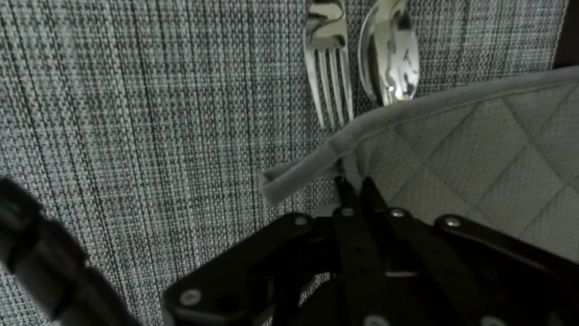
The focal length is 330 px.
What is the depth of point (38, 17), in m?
0.131
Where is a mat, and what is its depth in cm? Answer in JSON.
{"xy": [480, 163], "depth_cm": 20.1}
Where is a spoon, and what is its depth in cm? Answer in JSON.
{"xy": [390, 54], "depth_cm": 16.3}
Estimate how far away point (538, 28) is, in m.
0.186
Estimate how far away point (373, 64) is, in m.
0.163
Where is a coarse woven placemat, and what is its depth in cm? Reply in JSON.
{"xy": [171, 117], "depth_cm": 15.5}
